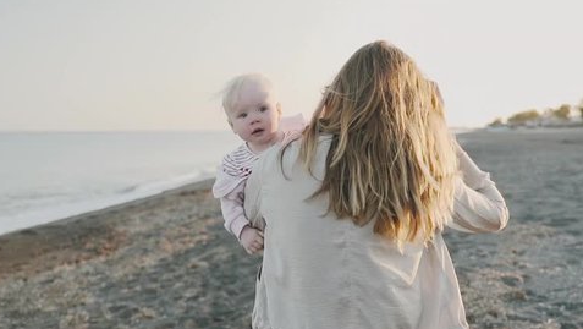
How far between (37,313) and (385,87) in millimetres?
6555

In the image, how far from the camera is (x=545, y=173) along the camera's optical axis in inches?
586

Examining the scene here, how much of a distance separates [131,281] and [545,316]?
532 centimetres

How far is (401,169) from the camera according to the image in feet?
4.94

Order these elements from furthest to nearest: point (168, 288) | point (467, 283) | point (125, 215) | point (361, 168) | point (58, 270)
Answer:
point (125, 215), point (58, 270), point (168, 288), point (467, 283), point (361, 168)

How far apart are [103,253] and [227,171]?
8846 mm

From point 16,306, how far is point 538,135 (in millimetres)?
53721

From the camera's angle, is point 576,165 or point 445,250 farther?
point 576,165

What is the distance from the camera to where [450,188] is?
1.58 metres

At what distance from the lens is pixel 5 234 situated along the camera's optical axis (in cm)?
1318

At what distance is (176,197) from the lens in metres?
18.5

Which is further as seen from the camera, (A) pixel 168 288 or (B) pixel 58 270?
(B) pixel 58 270

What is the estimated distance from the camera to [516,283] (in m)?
5.84

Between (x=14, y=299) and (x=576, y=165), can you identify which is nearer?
(x=14, y=299)

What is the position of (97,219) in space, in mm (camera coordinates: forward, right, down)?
(14764, -5239, 1480)

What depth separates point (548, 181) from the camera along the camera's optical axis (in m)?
12.9

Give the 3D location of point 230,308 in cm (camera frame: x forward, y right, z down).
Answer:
(598, -67, 158)

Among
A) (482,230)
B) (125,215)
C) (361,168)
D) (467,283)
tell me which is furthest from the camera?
(125,215)

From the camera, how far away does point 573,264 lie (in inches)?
247

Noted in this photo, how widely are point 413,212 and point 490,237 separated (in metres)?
6.88

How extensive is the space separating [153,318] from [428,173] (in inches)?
203

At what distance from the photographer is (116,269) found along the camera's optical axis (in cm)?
854

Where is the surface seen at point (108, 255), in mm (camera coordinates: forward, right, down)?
(9987, -3341, 1647)
